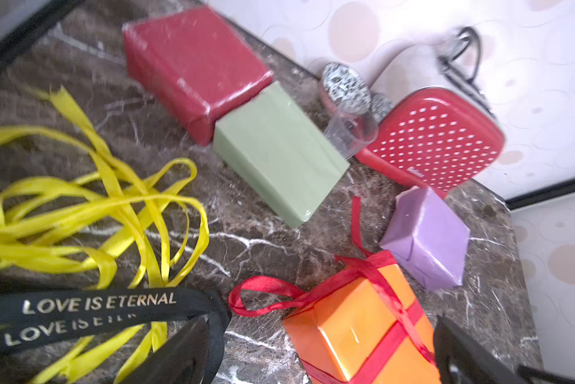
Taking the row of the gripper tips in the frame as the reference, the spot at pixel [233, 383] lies below it.
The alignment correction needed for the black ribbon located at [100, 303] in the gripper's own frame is 0.220 m to the left and 0.099 m down.
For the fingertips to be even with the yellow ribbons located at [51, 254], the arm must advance 0.111 m.
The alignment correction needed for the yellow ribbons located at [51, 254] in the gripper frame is 0.259 m to the left and 0.052 m down.
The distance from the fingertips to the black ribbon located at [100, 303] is 0.260 m.
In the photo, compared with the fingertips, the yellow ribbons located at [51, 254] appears higher.
